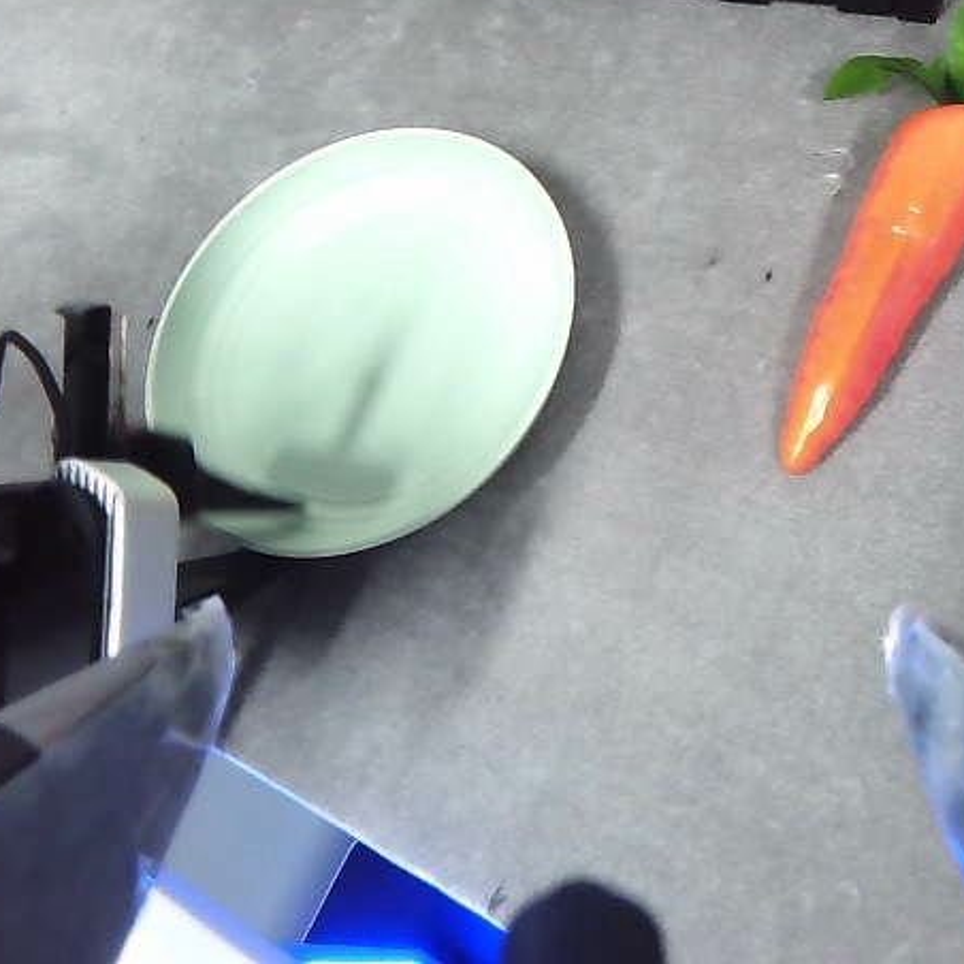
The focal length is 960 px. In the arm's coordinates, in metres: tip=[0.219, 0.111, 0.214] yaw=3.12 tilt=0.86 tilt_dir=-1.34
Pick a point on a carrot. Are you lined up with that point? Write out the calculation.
Carrot: pixel (890, 284)
Going straight down, the gripper lands at: (737, 801)
Error right in the picture ≈ 0.067 m
Error up in the picture ≈ 0.161 m
Picture right, in the arm's axes = (cos(yaw), sin(yaw)) = (cos(3.12), sin(3.12)) = (-1.000, 0.022)
Picture up, in the arm's axes = (-sin(yaw), cos(yaw)) = (-0.022, -1.000)
Move = error right × picture right + error up × picture up = 0.067 × (-1.000, 0.022) + 0.161 × (-0.022, -1.000) = (-0.071, -0.160) m
Goal = tip + move = (0.219, 0.111) + (-0.071, -0.160) = (0.148, -0.049) m
Length of the move = √((-0.071)² + (-0.160)²) = 0.175 m
Lined up (within 0.02 m)? 0.175 ≥ 0.02, so no
